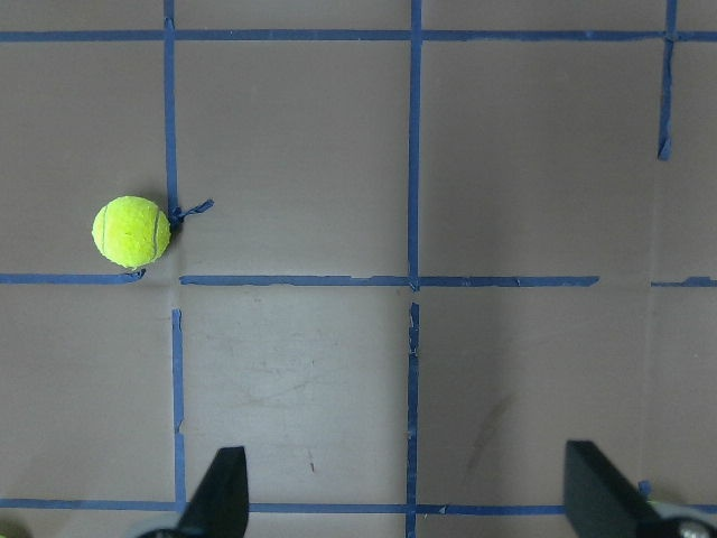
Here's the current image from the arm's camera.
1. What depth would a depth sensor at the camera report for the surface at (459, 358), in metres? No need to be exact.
0.53 m.
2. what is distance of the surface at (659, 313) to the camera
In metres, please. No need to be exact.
0.52 m.
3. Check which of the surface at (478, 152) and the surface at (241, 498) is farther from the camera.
The surface at (478, 152).
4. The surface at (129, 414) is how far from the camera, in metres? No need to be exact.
0.54 m.
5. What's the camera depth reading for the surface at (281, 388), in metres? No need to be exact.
0.53 m.
